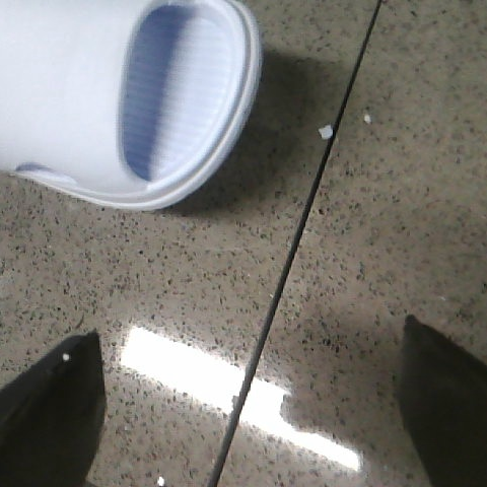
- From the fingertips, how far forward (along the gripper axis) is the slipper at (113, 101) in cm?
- About 11.5 centimetres.
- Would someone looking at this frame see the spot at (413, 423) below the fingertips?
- Yes.
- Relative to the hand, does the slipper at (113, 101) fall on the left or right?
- Left.
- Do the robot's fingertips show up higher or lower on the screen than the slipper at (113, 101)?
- Lower.
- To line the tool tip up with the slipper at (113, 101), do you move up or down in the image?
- Up.
